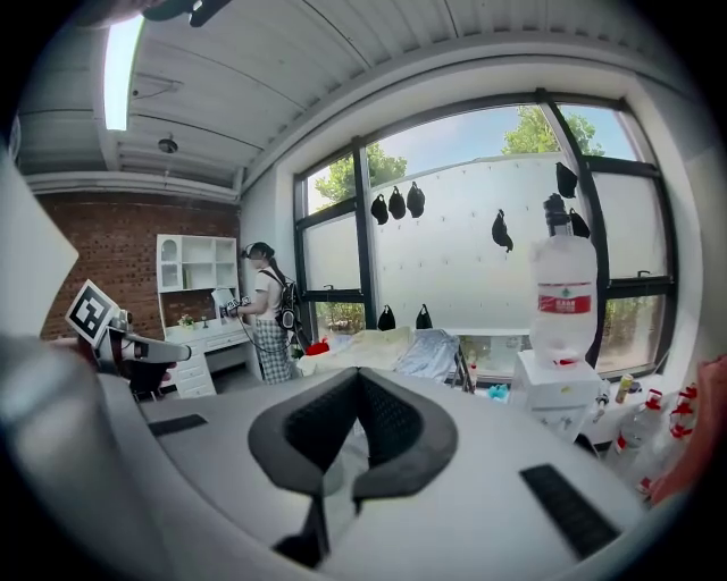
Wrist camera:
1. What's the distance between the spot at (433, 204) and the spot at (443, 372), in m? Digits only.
1.129
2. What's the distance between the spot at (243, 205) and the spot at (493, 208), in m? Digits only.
3.058
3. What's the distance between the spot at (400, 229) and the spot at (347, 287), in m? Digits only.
0.705
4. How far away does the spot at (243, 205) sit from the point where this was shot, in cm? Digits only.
221.3
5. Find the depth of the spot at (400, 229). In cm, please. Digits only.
130.9
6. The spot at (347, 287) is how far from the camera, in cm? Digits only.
160.4
